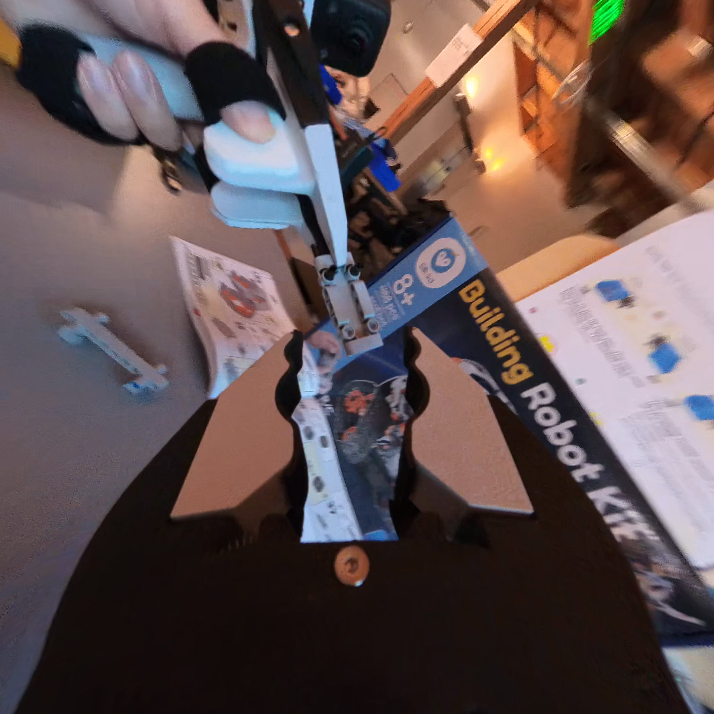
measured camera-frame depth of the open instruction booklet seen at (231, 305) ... 31.4 centimeters
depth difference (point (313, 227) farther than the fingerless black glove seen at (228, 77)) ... 4.7 centimeters
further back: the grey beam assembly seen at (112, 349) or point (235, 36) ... The grey beam assembly seen at (112, 349)
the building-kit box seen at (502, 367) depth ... 23.1 centimeters
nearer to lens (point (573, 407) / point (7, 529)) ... Point (7, 529)
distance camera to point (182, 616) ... 4.5 centimeters
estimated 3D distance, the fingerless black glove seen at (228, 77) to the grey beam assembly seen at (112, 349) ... 17.0 centimeters
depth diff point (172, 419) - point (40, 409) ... 5.1 centimeters
